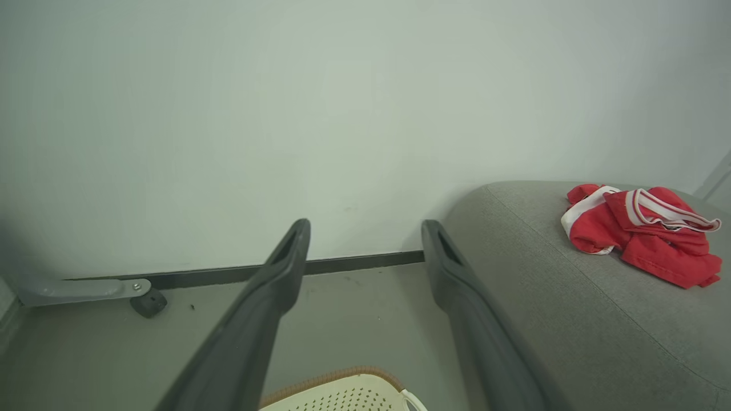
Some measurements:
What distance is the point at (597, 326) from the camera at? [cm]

around 39.6 cm

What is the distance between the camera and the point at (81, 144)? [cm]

around 37.8 cm

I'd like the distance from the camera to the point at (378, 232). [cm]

around 70.8 cm

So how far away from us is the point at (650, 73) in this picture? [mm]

around 668 mm

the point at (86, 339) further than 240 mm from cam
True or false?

true

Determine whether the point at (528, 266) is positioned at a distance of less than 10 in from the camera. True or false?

false

